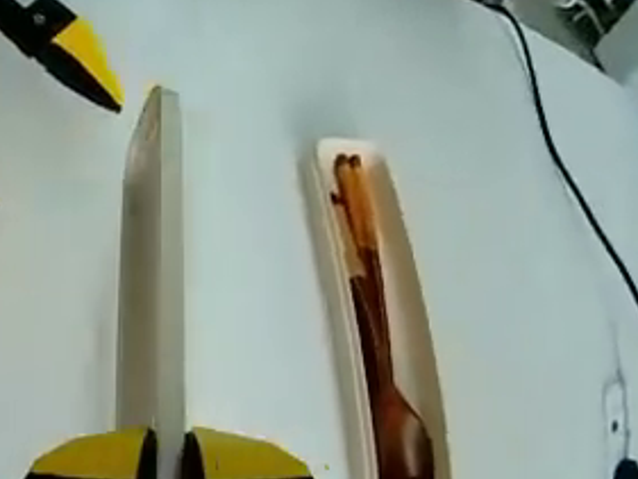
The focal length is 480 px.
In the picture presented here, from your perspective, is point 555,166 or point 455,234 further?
point 555,166

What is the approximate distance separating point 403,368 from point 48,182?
0.221 metres

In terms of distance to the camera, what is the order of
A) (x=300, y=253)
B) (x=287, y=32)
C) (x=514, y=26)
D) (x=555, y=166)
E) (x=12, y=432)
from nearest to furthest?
(x=12, y=432), (x=300, y=253), (x=287, y=32), (x=555, y=166), (x=514, y=26)

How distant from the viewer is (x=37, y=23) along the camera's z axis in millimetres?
176

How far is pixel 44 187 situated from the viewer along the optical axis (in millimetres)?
219

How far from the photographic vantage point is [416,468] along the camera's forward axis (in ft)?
0.760

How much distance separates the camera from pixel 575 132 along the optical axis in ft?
1.641

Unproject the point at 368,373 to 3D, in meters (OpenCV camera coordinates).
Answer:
(0.029, 0.071, 0.251)

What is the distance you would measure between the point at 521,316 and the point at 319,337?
6.82 inches

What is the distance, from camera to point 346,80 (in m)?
0.351

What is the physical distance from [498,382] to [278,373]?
6.39 inches

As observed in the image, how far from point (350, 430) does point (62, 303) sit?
0.160m

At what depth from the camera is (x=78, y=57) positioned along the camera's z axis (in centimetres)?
18.9

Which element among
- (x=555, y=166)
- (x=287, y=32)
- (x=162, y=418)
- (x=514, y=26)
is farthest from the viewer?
(x=514, y=26)

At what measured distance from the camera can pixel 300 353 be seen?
9.77 inches

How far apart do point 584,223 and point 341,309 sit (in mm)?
320

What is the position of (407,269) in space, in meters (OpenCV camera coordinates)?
(0.052, 0.017, 0.276)

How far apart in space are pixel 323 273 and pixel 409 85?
200 mm

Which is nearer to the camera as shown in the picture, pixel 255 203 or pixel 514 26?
pixel 255 203

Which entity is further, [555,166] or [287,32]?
[555,166]

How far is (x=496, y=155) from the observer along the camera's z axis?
0.398 m

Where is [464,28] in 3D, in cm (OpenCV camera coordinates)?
(17.4, -22.3, 47.9)

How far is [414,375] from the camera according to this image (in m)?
0.263
